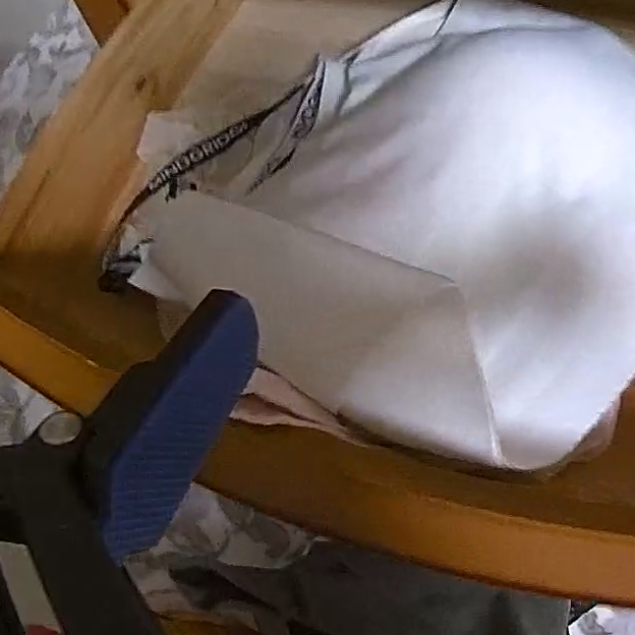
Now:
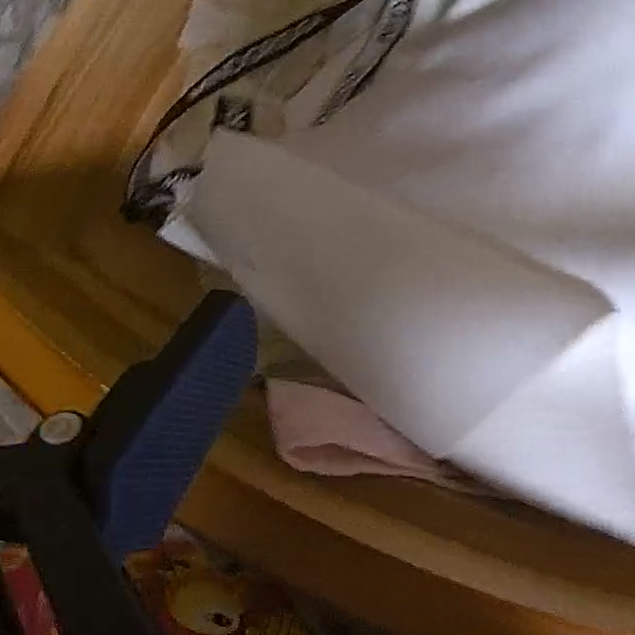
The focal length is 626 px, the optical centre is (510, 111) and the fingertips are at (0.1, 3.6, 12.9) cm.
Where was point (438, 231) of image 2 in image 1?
[332, 247]
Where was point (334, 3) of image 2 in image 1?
[259, 110]
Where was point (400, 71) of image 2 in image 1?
[307, 152]
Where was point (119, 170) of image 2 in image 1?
[94, 252]
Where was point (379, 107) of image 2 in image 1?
[291, 174]
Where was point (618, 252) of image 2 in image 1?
[462, 252]
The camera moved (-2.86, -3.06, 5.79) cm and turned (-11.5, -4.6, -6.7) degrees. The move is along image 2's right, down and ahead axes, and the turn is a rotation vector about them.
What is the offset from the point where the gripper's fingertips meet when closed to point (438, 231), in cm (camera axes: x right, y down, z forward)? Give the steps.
Same point in image 1: (332, 247)
Lens distortion: small
With the camera's turn undone = (332, 247) rotated by (11.5, 4.6, 6.7) degrees = (381, 100)
Disparity in y = 100 - 231 = -131 px
Pixels from centre = 100 - 111 = -11 px
Depth = (focal length * move down - pixels from centre * move ahead) / disparity = (626 * (-3.06) - (-11) * 5.79) / (-131) = (-1915.56 - (-63.69)) / (-131) = -1851.87 / (-131) = 14.1 cm
Right of the camera = (x - centre x) * depth / focal length = (438 - 510) * 14.1 / 626 = -1.6 cm
Down from the camera = (y - centre y) * depth / focal length = (231 - 111) * 14.1 / 626 = 2.7 cm
Offset = (right, down, depth) - fingertips = (-1.6, 2.7, 14.1) - (0.1, 3.6, 12.9) = (-1.7, -0.9, 1.2) cm
Between the fingers? maybe
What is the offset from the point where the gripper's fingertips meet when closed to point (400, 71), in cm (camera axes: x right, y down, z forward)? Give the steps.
Same point in image 1: (307, 152)
Lens distortion: small
With the camera's turn undone = (307, 152) rotated by (11.5, 4.6, 6.7) degrees = (363, 6)
Disparity in y = 6 - 71 = -65 px
Pixels from centre = 6 - 111 = -105 px
Depth = (focal length * move down - pixels from centre * move ahead) / disparity = (626 * (-3.06) - (-105) * 5.79) / (-65) = (-1915.56 - (-607.95)) / (-65) = -1307.61 / (-65) = 20.1 cm
Right of the camera = (x - centre x) * depth / focal length = (400 - 510) * 20.1 / 626 = -3.5 cm
Down from the camera = (y - centre y) * depth / focal length = (71 - 111) * 20.1 / 626 = -1.3 cm
Offset = (right, down, depth) - fingertips = (-3.5, -1.3, 20.1) - (0.1, 3.6, 12.9) = (-3.6, -4.9, 7.2) cm
Between the fingers? no
